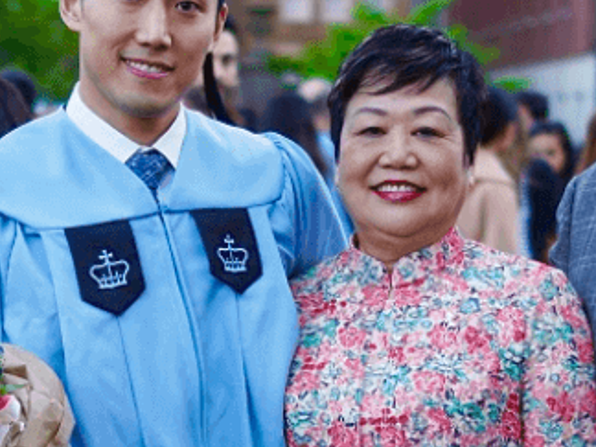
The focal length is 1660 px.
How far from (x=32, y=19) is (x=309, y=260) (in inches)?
723

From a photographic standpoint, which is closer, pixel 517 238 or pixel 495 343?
pixel 495 343

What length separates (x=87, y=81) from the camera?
3472mm

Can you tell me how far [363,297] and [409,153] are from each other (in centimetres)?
31

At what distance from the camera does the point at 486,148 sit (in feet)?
27.0

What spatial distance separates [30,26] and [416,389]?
18.9 m

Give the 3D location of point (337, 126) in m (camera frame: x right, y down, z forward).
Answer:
(0.08, -0.20, 3.45)

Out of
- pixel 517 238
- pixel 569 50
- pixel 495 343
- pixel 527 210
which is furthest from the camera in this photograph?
pixel 569 50

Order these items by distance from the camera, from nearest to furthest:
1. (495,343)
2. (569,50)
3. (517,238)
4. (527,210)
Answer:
1. (495,343)
2. (517,238)
3. (527,210)
4. (569,50)

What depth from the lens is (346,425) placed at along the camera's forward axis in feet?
10.5

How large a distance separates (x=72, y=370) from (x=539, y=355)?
90 cm

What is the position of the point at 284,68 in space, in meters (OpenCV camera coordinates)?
(-0.37, -4.12, 44.28)

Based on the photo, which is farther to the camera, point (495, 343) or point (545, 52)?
point (545, 52)

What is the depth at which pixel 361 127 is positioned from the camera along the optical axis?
10.9 ft

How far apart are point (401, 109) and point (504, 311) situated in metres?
0.45

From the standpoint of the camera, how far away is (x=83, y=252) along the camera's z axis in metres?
3.27

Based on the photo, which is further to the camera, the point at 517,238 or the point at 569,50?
the point at 569,50

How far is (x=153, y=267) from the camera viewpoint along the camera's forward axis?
10.9 feet

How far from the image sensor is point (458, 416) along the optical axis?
314 centimetres

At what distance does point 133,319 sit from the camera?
3263 millimetres

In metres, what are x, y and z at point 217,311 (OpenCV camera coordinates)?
(-0.16, 0.18, 3.34)

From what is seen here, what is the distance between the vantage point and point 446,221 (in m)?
3.33

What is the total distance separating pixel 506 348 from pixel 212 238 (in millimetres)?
650
